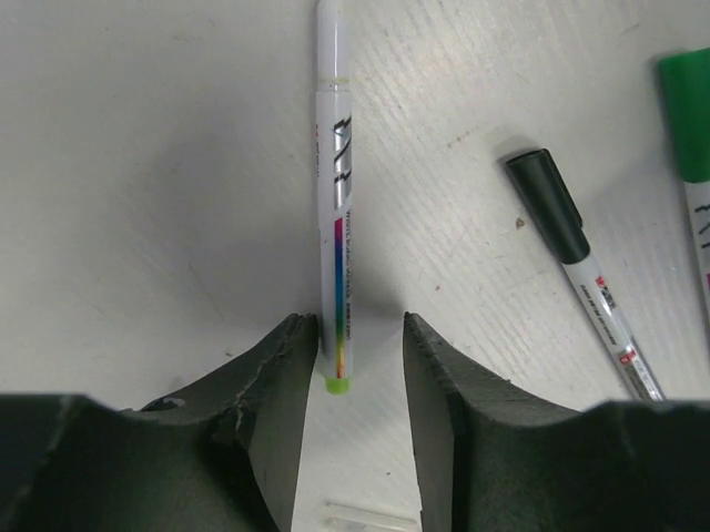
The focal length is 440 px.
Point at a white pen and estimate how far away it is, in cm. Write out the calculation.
Pixel: (334, 104)
Endpoints: (318, 196), (351, 196)
Size in the image = 351 - 318 = 33 px
Physical size ≈ 1.0 cm
Depth = focal length · physical size / size in the image = 440 · 1.0 / 33 = 13.3 cm
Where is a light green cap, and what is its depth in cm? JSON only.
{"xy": [336, 387], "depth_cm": 15.7}
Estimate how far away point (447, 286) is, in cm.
15.3
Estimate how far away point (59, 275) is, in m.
0.136
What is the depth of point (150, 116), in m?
0.123
